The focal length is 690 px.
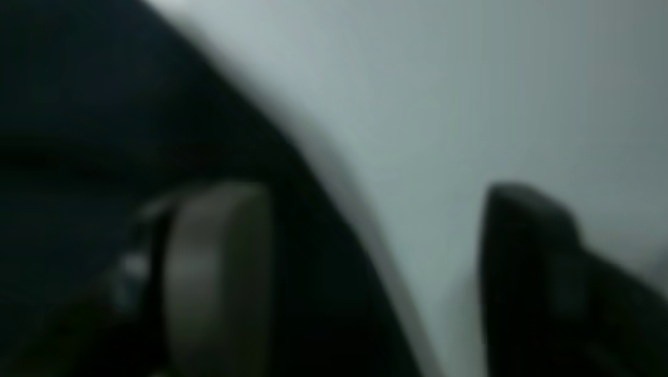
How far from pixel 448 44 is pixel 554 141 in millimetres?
41

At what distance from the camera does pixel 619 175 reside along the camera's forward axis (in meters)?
0.195

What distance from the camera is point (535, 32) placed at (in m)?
0.202

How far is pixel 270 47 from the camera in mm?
200

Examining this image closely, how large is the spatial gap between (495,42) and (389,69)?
32mm

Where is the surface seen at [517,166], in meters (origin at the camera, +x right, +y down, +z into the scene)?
(0.052, -0.006, 0.194)

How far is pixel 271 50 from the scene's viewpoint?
7.86 inches

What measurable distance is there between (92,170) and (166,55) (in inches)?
1.45

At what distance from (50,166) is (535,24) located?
139 millimetres

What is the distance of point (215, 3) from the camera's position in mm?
202

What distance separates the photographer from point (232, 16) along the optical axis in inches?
7.94

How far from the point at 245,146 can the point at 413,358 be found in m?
0.072

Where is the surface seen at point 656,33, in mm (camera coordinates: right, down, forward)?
(94, -45, 203)

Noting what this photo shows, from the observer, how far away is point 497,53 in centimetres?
20.1

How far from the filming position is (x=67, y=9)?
0.649ft

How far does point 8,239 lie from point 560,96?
0.156 metres

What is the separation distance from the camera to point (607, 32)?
203mm

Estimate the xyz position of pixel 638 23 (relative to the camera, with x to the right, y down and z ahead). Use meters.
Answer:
(0.089, -0.048, 0.203)
